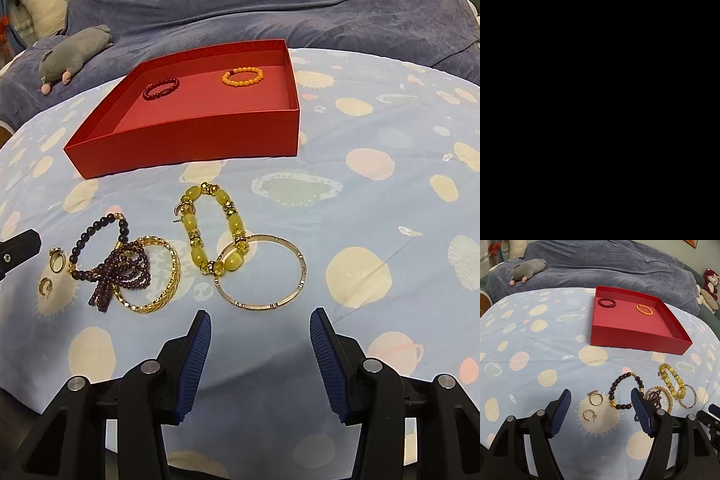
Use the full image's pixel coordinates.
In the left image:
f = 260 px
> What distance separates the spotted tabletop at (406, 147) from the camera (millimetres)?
216
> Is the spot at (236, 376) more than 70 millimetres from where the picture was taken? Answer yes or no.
yes
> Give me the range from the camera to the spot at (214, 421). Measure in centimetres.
12.5
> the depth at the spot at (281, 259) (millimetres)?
174
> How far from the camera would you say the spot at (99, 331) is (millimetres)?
165
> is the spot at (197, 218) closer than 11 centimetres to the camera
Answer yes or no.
no
